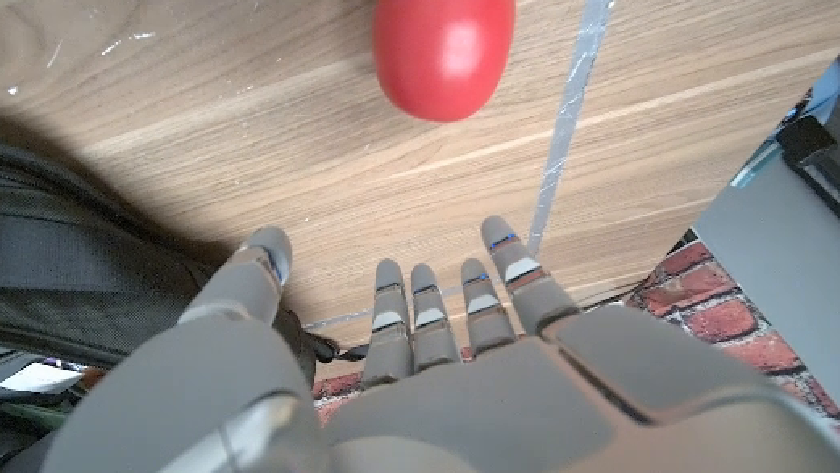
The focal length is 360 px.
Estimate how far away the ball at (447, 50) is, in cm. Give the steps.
True span ≈ 6.6 cm
Edge pixels: (373, 50), (508, 50)
Apparent span = 508 - 373 = 135 px
Depth = focal length × true span / apparent span = 360 × 6.6 / 135 = 17.6 cm
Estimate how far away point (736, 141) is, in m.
0.352
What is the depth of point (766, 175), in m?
1.489
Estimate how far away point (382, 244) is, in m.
0.406
